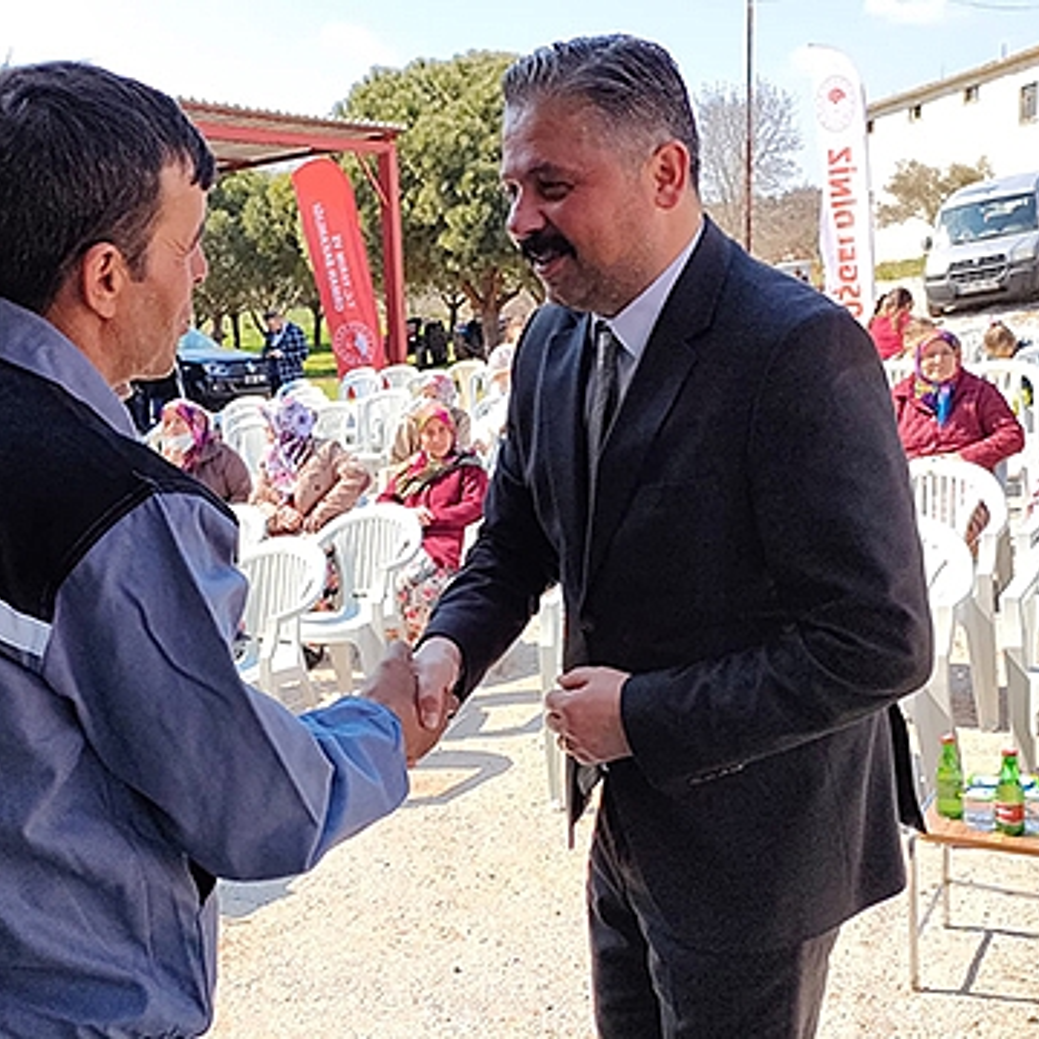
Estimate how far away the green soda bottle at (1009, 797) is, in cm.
302.5
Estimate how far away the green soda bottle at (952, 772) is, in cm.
315.5
